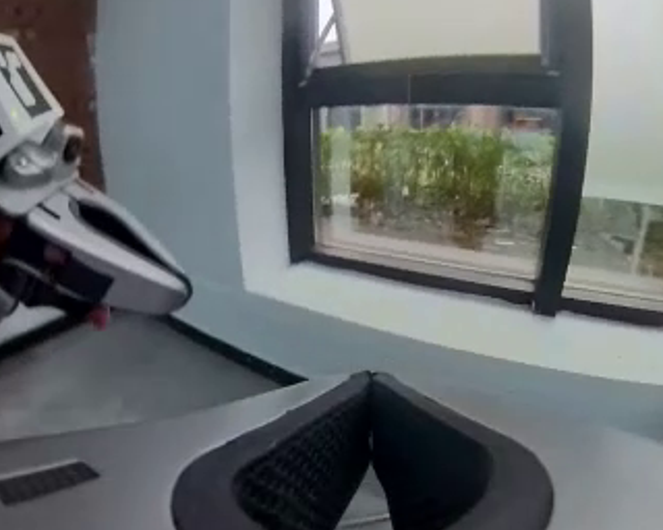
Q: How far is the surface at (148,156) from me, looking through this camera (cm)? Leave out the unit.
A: 112.2
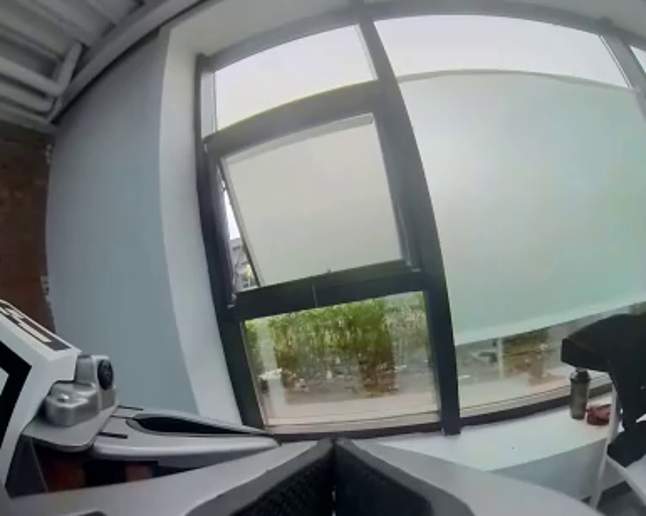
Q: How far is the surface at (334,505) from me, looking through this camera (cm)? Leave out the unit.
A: 7.4
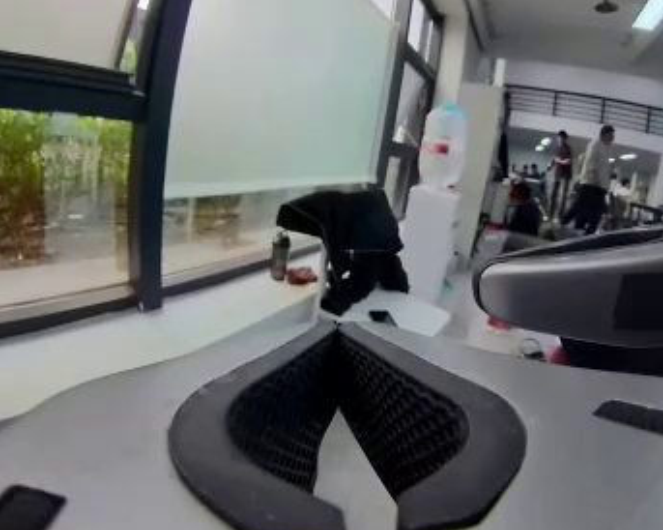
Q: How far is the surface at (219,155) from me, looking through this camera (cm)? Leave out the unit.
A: 99.3
